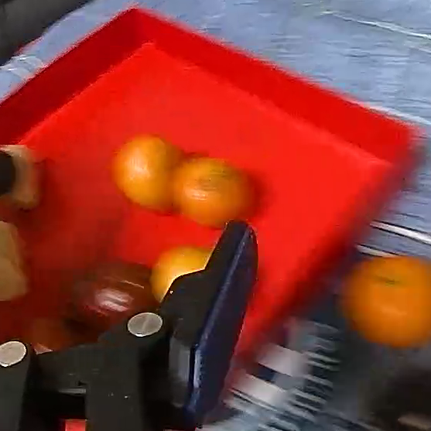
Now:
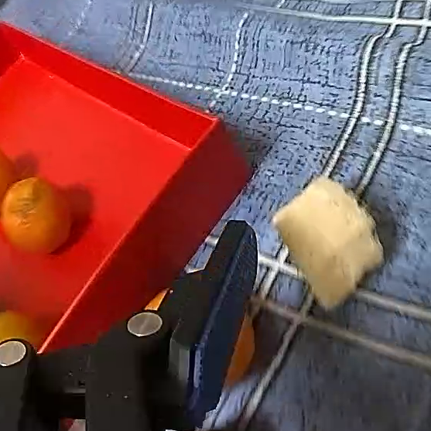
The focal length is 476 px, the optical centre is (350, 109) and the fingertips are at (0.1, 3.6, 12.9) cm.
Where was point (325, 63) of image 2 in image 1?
out of view
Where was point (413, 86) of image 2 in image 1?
out of view
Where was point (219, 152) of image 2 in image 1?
[398, 156]
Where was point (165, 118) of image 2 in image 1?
[348, 120]
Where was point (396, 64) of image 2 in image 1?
out of view
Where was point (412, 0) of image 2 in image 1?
out of view
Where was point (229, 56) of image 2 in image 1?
[384, 79]
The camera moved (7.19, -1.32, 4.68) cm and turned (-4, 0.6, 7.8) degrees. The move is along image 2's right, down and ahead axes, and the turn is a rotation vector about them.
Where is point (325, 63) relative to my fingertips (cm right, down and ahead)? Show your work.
Same point in image 1: out of view, so can't triangulate
Depth ≈ 20.6 cm
Right of the camera = (x − centre x) × depth ÷ focal length = (325 − 350) × 20.6 ÷ 476 = -1.1 cm
Down from the camera = (y − centre y) × depth ÷ focal length = (63 − 109) × 20.6 ÷ 476 = -2.0 cm
From the fingertips = (right, down, depth) − fingertips = (-1.1, -2.0, 20.6) − (0.1, 3.6, 12.9) = (-1.2, -5.6, 7.7) cm
Would the fingertips close on that exact spot? no
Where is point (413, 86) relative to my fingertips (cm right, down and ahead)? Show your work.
Same point in image 1: out of view, so can't triangulate
Depth ≈ 19.0 cm
Right of the camera = (x − centre x) × depth ÷ focal length = (413 − 350) × 19.0 ÷ 476 = 2.5 cm
Down from the camera = (y − centre y) × depth ÷ focal length = (86 − 109) × 19.0 ÷ 476 = -0.9 cm
From the fingertips = (right, down, depth) − fingertips = (2.5, -0.9, 19.0) − (0.1, 3.6, 12.9) = (2.4, -4.5, 6.1) cm
Would the fingertips close on that exact spot? no
